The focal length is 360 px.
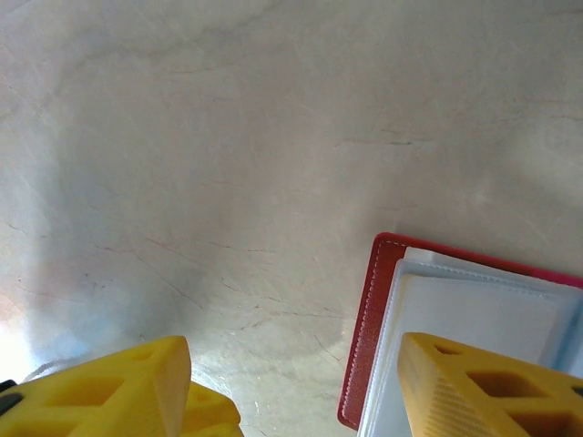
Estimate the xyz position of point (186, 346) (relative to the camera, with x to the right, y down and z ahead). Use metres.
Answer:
(-0.026, 0.033, 0.092)

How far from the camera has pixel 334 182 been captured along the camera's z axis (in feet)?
0.53

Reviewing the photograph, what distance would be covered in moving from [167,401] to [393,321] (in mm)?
98

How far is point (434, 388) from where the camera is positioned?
0.07 metres

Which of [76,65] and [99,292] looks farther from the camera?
[99,292]

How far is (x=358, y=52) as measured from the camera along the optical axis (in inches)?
5.66

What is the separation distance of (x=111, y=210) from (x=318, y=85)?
0.511 ft

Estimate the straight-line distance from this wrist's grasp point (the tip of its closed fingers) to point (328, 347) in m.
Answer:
0.09

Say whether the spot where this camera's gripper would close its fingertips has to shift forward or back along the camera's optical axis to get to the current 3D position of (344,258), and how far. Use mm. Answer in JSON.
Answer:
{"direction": "forward", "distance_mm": 73}

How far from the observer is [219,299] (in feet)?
0.67

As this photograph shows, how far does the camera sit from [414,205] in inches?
5.80

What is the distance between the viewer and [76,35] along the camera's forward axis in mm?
209

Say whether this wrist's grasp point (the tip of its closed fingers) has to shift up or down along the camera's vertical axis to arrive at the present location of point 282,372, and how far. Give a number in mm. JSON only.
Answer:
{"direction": "down", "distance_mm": 49}

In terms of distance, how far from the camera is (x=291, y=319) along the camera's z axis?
18.6 cm

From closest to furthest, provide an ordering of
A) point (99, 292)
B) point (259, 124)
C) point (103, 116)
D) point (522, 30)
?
point (522, 30)
point (259, 124)
point (103, 116)
point (99, 292)

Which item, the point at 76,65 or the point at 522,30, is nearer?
the point at 522,30

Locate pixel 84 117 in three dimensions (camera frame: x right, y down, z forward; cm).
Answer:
(-12.7, -6.4, 22.2)

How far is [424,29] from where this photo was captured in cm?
13.2

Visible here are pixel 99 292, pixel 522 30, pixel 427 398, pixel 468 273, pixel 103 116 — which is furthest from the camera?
pixel 99 292

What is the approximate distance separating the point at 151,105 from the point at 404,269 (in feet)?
0.51

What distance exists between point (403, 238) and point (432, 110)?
0.173ft

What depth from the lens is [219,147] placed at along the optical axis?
183 millimetres

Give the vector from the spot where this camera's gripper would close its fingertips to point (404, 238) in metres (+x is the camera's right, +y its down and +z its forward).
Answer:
(0.048, -0.027, 0.059)

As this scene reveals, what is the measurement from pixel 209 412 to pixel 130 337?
12.3cm

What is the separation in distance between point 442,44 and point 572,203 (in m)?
0.07

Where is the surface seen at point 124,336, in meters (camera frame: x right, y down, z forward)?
(-0.116, 0.083, 0.252)

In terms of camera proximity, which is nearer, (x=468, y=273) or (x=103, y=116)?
(x=468, y=273)
